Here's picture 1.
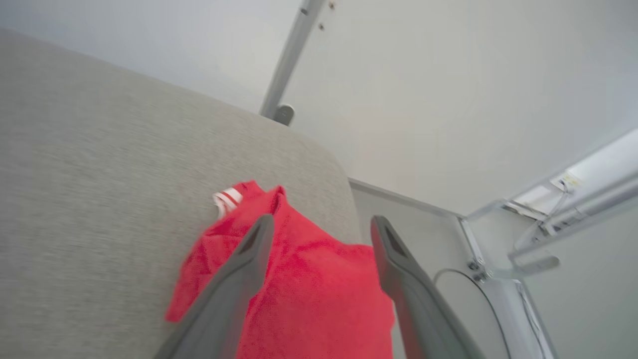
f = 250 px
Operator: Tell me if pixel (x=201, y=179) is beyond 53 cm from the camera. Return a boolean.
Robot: false
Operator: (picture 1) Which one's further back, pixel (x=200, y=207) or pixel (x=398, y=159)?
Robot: pixel (x=398, y=159)
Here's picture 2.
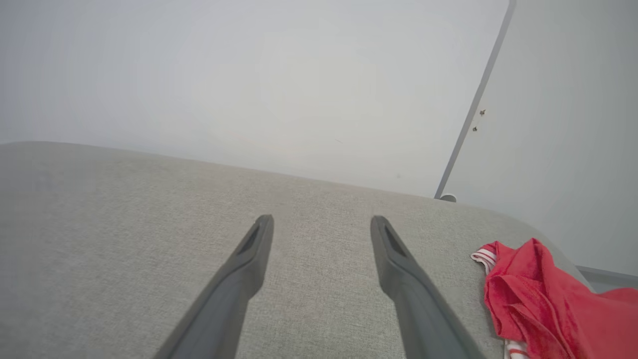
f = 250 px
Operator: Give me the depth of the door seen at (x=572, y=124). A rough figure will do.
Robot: 51 cm
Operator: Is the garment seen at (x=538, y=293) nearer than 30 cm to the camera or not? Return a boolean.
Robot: true
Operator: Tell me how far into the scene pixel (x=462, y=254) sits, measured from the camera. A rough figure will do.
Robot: 29 cm
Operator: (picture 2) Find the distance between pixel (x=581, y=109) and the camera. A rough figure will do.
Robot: 49 cm
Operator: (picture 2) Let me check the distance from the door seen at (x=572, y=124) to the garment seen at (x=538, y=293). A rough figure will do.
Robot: 54 cm
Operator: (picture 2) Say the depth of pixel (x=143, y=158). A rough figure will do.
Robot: 45 cm
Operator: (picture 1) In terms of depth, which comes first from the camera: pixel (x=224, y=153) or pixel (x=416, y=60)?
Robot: pixel (x=224, y=153)
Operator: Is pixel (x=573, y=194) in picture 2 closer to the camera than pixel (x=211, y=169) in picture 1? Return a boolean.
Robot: false
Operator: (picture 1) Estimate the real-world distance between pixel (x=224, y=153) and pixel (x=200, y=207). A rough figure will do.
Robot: 8 cm
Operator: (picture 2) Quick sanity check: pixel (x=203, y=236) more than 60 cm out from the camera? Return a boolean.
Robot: false
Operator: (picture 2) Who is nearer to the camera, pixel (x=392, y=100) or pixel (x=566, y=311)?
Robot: pixel (x=566, y=311)
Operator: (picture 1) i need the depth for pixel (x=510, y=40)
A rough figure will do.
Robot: 47 cm
